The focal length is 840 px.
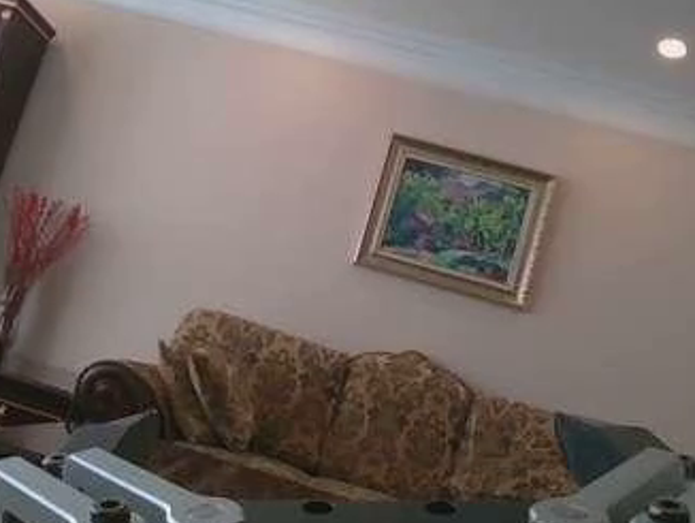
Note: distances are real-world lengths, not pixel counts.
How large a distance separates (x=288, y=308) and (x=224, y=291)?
0.31 metres

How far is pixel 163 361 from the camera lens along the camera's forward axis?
10.043ft

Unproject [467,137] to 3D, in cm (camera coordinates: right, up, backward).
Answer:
(55.9, 57.9, -390.6)

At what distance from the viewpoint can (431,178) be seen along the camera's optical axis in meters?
3.87

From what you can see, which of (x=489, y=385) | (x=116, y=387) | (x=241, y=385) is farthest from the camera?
(x=489, y=385)

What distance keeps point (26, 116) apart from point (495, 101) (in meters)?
2.27

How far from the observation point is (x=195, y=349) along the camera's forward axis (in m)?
3.01

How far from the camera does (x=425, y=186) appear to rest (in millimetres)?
3869

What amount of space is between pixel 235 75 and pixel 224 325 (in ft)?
4.13

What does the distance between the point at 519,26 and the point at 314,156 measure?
1.09 meters

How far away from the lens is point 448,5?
3.64m

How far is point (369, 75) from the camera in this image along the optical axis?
3973 millimetres

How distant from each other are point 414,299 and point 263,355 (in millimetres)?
759

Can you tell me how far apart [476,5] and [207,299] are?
1.77m

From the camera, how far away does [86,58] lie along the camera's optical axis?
404.7cm

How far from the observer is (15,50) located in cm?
377.8

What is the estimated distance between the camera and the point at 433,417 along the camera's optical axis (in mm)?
3437

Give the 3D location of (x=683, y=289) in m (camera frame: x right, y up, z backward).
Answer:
(1.485, -0.120, -3.751)

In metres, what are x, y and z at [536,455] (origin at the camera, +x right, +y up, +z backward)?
(0.722, -0.743, -3.255)

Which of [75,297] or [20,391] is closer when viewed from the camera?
[20,391]

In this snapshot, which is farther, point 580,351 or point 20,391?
point 580,351

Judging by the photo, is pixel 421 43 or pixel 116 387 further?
pixel 421 43

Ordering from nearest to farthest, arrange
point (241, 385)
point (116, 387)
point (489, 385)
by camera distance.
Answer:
point (116, 387) → point (241, 385) → point (489, 385)
